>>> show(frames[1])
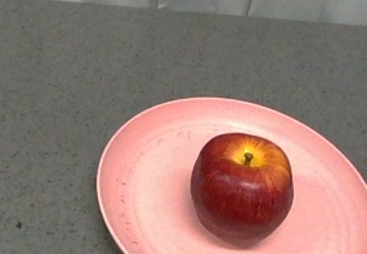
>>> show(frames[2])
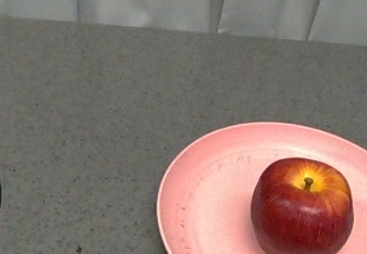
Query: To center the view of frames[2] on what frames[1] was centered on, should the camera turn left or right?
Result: right
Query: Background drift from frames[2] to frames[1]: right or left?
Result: left
